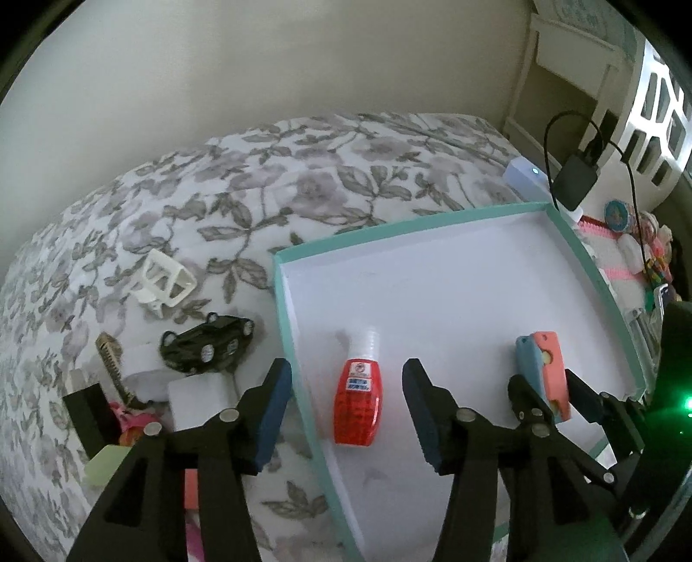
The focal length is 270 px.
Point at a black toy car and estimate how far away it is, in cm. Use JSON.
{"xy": [208, 348], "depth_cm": 12.8}
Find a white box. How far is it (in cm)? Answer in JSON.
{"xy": [199, 402], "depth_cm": 13.6}
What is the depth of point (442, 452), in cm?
6.6
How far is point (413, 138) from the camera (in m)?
0.307
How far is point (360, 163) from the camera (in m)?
0.277
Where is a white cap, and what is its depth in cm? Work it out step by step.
Position in the image: (363, 344)
Opposite edges: (349, 341), (379, 344)
Apparent size = sqrt((379 - 349)**2 + (344 - 341)**2) = 30 px
True size ~ 1.8 cm
Distance = focal length * true size / apparent size = 270 * 1.8 / 30 = 16.2 cm
